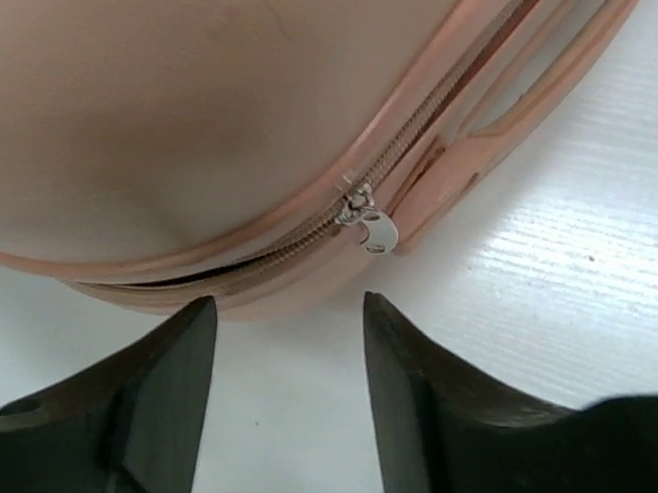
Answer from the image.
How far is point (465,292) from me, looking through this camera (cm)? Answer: ~26.7 centimeters
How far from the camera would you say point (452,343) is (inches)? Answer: ~10.3 inches
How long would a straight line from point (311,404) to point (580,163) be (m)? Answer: ~0.182 meters
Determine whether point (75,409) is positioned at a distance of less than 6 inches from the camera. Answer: yes
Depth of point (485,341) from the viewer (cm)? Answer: ~25.9 centimeters
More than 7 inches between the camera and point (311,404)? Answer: yes
